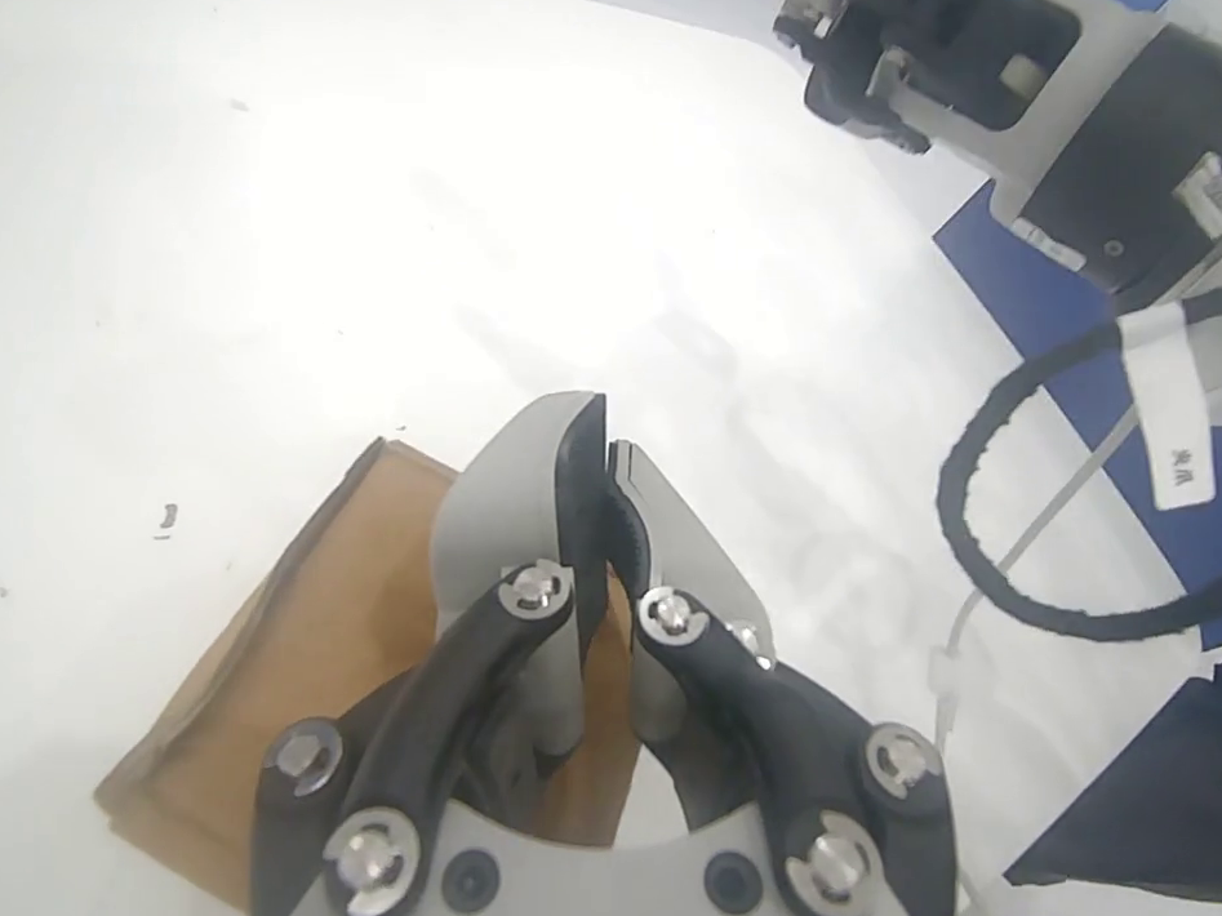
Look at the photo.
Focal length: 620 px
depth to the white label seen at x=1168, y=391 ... 10.9 centimetres
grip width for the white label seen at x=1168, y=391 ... 1.2 centimetres
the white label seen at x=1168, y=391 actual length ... 3.7 centimetres
